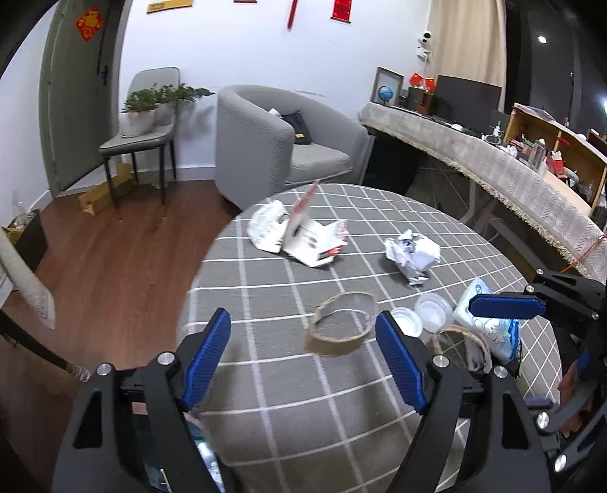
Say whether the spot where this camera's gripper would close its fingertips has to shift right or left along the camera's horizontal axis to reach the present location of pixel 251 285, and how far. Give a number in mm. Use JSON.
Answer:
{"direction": "left", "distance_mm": 41}

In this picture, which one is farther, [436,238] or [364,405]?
[436,238]

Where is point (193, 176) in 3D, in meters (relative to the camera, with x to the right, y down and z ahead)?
(-0.771, -0.530, 1.471)

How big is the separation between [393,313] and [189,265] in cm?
88.5

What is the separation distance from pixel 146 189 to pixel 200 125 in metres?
0.576

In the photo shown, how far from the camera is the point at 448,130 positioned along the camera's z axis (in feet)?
2.761

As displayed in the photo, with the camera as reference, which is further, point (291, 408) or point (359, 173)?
point (359, 173)

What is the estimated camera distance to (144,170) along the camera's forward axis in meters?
1.308

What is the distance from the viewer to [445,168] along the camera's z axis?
4.357ft

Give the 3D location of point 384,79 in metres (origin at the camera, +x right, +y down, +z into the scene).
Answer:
(0.614, -1.275, 1.304)

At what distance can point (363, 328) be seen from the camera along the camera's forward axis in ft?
0.560

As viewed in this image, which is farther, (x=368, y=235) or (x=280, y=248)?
(x=368, y=235)

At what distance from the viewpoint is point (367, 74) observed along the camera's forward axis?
127.0cm

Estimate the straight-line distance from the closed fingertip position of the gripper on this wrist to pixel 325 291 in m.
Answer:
0.069

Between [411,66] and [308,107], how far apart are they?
1006mm

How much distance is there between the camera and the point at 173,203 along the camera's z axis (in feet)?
4.031

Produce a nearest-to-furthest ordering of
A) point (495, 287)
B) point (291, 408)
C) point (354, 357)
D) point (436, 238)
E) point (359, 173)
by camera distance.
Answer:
point (291, 408) < point (354, 357) < point (495, 287) < point (436, 238) < point (359, 173)

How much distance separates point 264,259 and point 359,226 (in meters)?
0.137

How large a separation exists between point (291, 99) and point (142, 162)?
110.5cm

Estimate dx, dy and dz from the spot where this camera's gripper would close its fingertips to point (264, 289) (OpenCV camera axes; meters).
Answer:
(-0.030, -0.004, 0.056)

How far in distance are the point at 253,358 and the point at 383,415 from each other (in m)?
0.094

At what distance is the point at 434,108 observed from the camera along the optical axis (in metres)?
1.304

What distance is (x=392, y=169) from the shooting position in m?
1.532

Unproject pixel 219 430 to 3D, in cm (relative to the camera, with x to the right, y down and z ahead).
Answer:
(-4.7, 10.1, 9.7)

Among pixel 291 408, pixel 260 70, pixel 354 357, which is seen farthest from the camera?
pixel 260 70

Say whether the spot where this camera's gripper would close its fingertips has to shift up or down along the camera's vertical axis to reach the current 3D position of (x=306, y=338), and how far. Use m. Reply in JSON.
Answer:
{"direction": "down", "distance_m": 0.025}

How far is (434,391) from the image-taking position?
0.061 meters
